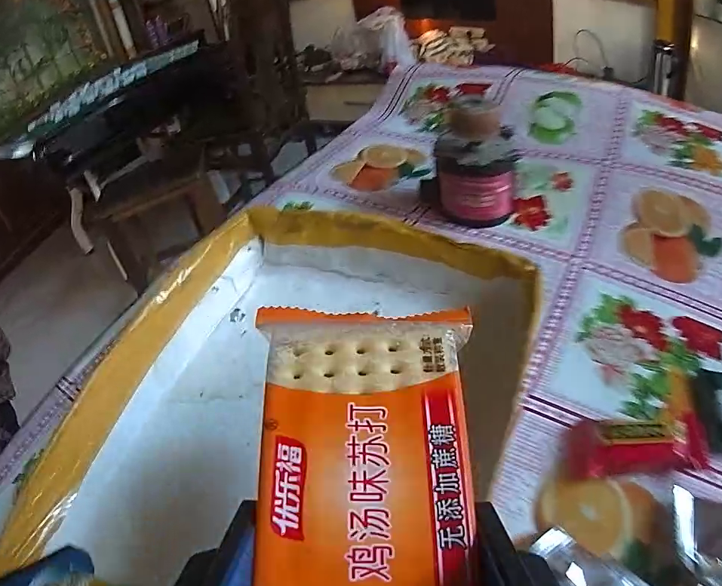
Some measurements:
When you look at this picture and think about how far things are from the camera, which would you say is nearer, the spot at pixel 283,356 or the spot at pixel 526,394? spot at pixel 283,356
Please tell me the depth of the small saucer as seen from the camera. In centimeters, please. Not visible.
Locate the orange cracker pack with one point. 365,486
